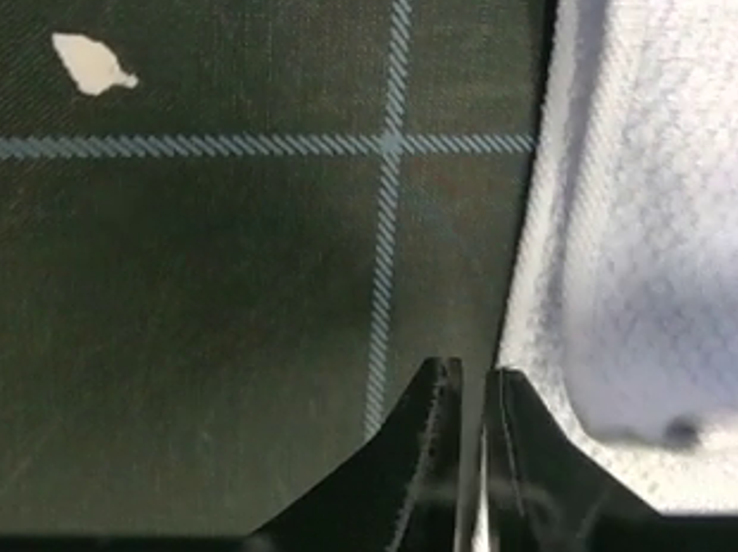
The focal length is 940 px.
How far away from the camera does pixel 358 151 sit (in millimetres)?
156

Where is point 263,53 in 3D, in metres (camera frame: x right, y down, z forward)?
(-0.016, -0.034, 0.145)

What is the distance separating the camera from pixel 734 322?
0.189 metres

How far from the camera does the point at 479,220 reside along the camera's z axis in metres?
0.168

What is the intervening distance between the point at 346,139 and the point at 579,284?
0.175ft

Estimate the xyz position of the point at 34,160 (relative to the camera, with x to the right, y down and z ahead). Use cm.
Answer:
(-4.7, -1.7, 14.1)

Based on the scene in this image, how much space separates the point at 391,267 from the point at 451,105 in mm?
30

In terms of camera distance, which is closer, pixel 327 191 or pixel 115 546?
pixel 115 546

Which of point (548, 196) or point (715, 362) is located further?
point (715, 362)

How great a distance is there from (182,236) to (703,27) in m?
0.097

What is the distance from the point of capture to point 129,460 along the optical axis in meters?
0.162

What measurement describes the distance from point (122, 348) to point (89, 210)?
0.023 meters

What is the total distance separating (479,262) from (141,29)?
0.070 metres

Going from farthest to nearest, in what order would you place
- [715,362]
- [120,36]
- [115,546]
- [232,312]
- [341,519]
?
1. [715,362]
2. [232,312]
3. [120,36]
4. [341,519]
5. [115,546]

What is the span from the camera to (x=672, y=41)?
0.524ft

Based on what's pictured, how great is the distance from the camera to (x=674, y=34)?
0.160 metres

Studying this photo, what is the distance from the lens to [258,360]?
16.3cm

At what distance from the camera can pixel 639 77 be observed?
0.161 m

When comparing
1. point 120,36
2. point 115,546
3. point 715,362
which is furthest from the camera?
point 715,362

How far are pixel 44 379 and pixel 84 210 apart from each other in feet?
0.092

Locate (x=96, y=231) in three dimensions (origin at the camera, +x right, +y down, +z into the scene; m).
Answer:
(-0.040, -0.007, 0.147)

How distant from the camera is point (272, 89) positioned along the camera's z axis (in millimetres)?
148
